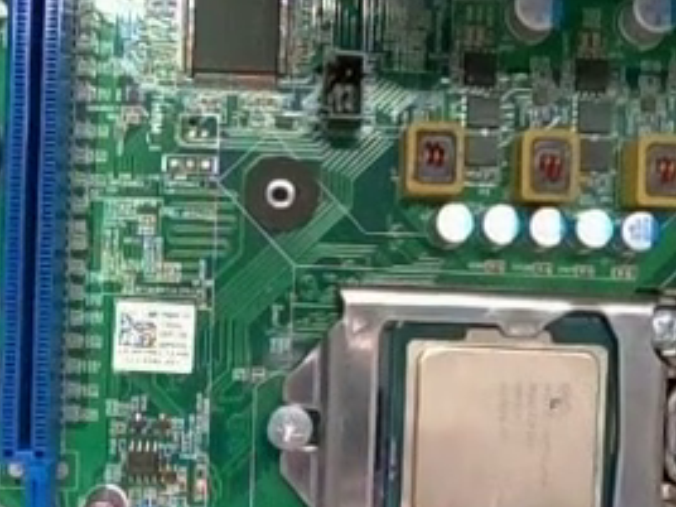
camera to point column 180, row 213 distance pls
0.165 metres.
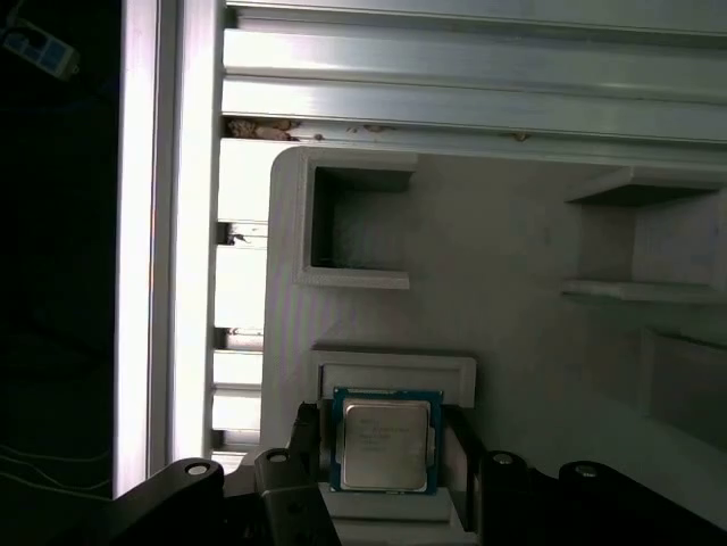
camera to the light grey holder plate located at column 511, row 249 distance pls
0.165 metres.
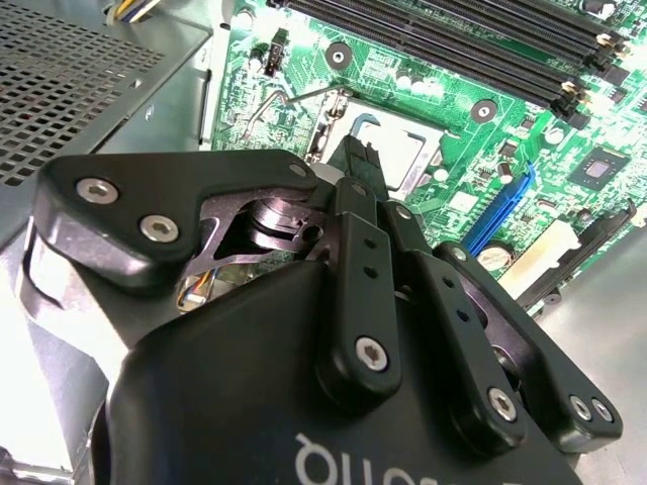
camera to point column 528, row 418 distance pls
0.083 metres.
